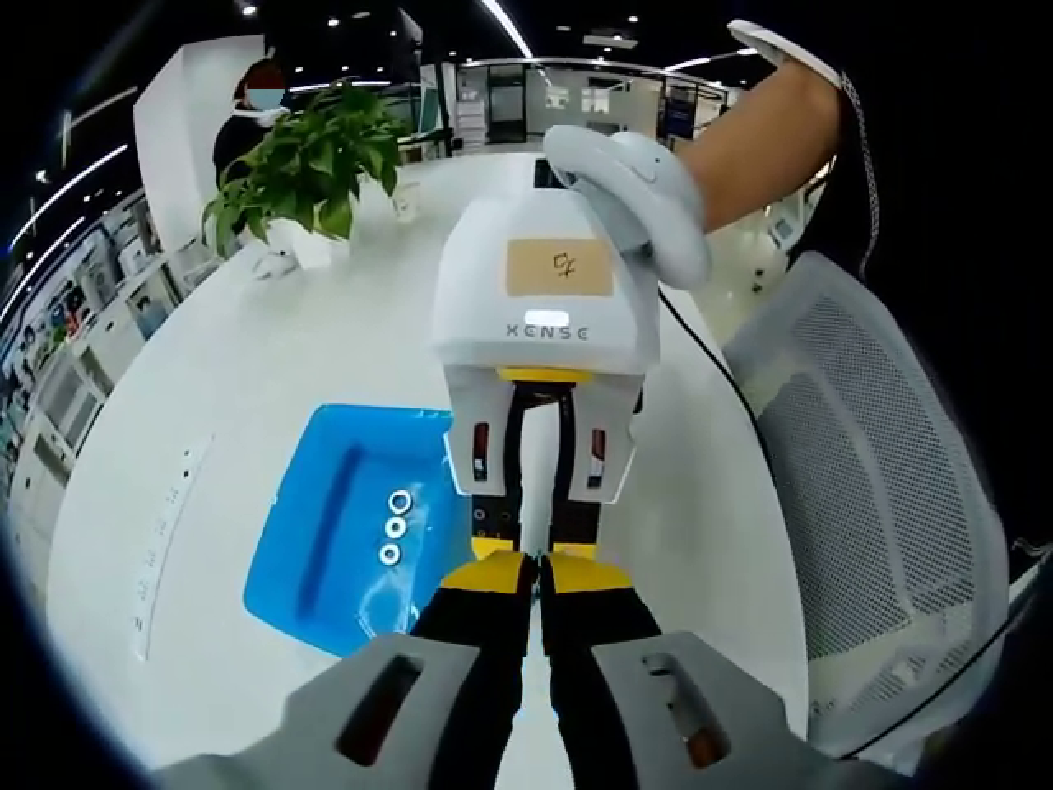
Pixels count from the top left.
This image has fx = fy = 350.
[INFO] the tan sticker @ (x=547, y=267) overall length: 25 mm
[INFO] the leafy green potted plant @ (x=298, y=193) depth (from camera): 361 mm
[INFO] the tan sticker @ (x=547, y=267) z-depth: 78 mm
